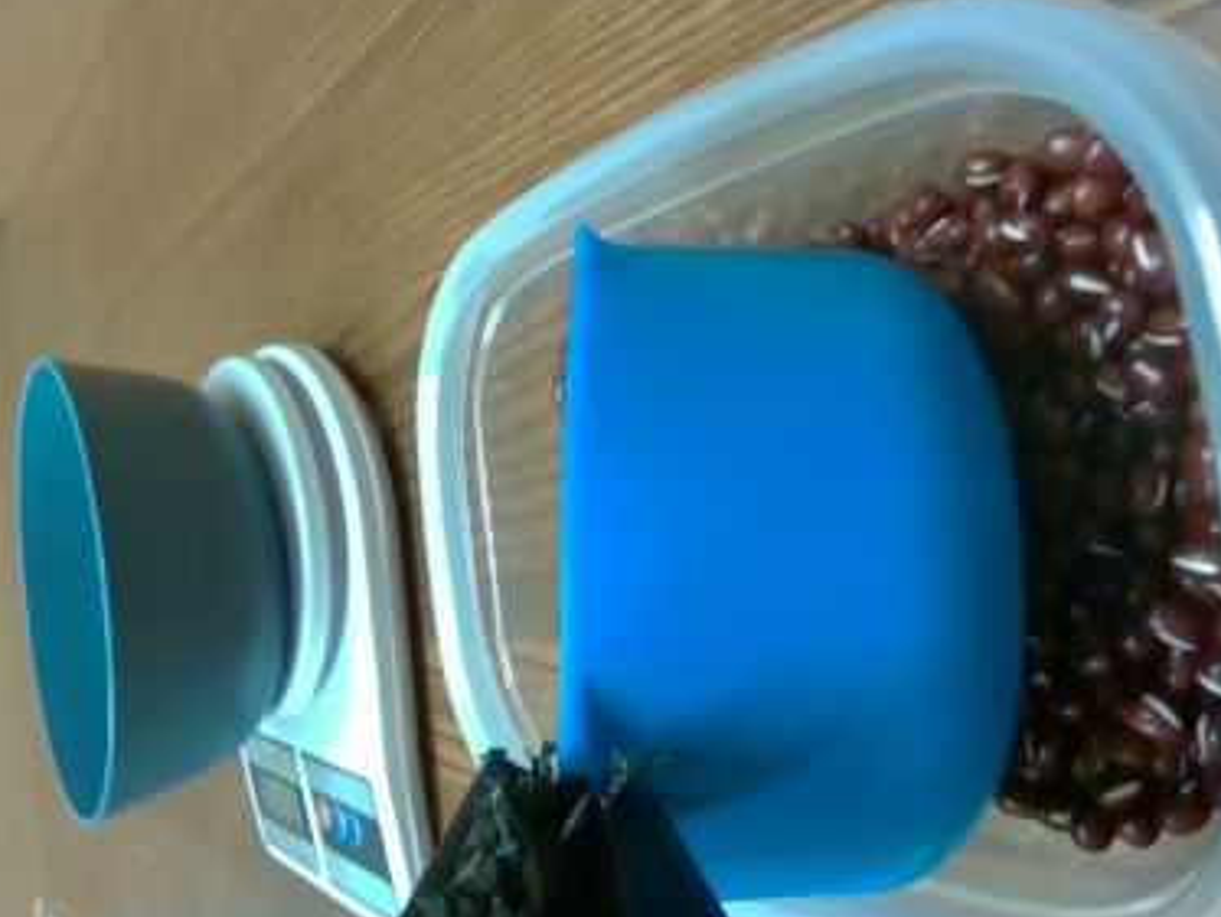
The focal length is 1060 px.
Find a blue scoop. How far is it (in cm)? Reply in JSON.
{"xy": [791, 523], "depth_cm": 11.0}
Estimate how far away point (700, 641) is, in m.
0.105
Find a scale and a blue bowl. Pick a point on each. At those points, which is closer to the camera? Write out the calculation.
Scale: pixel (328, 755), depth ≈ 39.8 cm
Blue bowl: pixel (155, 556), depth ≈ 32.7 cm
Compare the depths: 32.7 < 39.8
Answer: blue bowl
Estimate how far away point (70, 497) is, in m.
0.449
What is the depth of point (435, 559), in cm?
21.4
